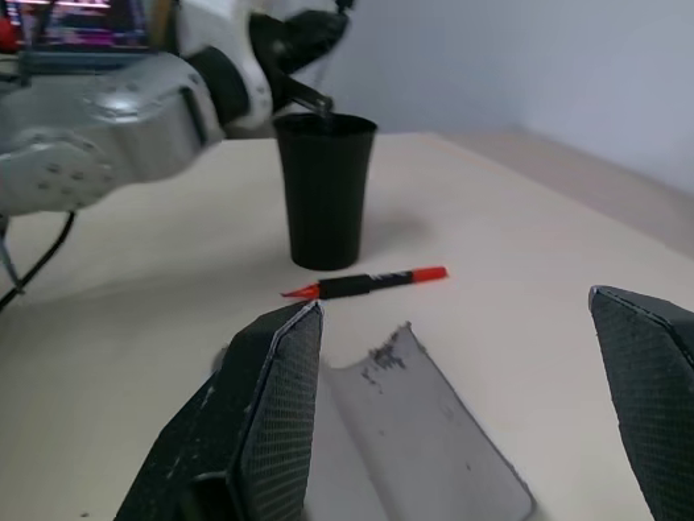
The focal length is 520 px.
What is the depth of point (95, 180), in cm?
29.3
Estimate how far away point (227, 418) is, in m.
0.06
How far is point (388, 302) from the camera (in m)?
0.40
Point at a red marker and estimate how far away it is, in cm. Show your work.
Location: (370, 284)
Endpoints: (282, 295), (447, 273)
Apparent size = sqrt((447 - 282)**2 + (295 - 273)**2) = 166 px
True size ~ 13.8 cm
Depth = focal length * true size / apparent size = 520 * 13.8 / 166 = 43.2 cm
